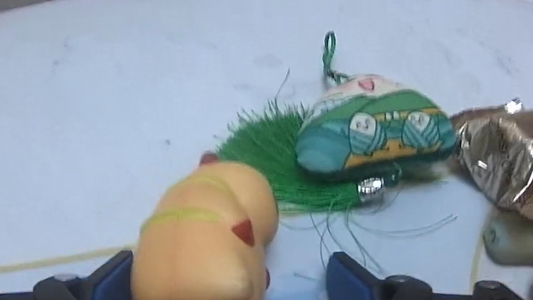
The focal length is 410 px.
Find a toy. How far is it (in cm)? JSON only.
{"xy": [200, 278], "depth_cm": 11.5}
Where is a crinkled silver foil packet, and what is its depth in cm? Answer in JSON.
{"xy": [523, 163], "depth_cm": 16.8}
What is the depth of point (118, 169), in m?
0.208
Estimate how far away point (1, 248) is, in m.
0.169
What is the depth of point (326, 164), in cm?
18.8
